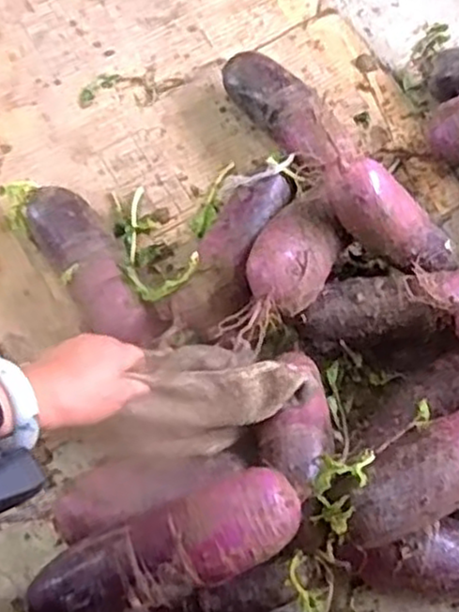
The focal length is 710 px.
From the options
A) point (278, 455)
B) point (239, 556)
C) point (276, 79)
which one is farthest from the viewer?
point (276, 79)

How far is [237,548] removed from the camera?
1.789 ft

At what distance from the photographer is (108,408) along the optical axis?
575 millimetres

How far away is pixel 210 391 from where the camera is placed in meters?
0.645

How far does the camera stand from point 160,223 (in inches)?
31.70

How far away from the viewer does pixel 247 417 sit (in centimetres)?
65.0

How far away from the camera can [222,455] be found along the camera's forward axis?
0.657m

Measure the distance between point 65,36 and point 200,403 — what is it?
515 millimetres

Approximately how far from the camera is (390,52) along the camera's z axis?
0.859m

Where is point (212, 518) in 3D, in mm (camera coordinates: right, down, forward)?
(-12, 167, 552)

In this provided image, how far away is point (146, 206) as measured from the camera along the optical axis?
31.97 inches

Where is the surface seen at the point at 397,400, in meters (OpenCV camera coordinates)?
(0.162, 0.091, 0.663)

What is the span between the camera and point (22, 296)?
81.1 cm

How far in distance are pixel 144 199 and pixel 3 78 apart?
0.243m

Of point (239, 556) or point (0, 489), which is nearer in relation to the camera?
point (0, 489)

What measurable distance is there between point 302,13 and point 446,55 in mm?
194

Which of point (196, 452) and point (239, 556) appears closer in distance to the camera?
point (239, 556)

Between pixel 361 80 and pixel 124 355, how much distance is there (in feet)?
1.493

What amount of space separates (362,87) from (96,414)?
0.504m

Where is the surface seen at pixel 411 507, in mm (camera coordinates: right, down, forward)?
(150, 166, 561)

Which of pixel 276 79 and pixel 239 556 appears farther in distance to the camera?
pixel 276 79

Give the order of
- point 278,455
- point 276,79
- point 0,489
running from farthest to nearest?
point 276,79 → point 278,455 → point 0,489

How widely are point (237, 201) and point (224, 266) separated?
7.9 cm
